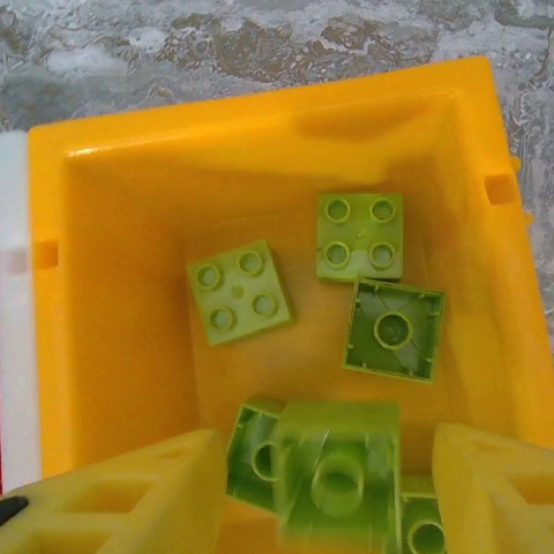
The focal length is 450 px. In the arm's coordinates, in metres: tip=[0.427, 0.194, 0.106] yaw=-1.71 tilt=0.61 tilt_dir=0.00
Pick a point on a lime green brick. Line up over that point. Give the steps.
Lime green brick: pixel (341, 473)
Where the gripper would land: (344, 416)
Offset right in the image: about -0.001 m
Offset up in the image: about -0.014 m
Image right, in the arm's axes = (cos(yaw), sin(yaw)) = (cos(-1.71), sin(-1.71)) = (-0.139, -0.990)
Image up, in the arm's axes = (-sin(yaw), cos(yaw)) = (0.990, -0.139)
Move = offset right * image right + offset up * image up = -0.001 * (-0.139, -0.990) + (-0.014) * (0.990, -0.139) = (-0.014, 0.003) m
New position = tip + move = (0.427, 0.194) + (-0.014, 0.003) = (0.413, 0.197) m
Distance to move = sqrt((-0.014)^2 + 0.003^2) = 0.014 m
Lined up already (within 0.02 m)? 0.014 < 0.02, so yes
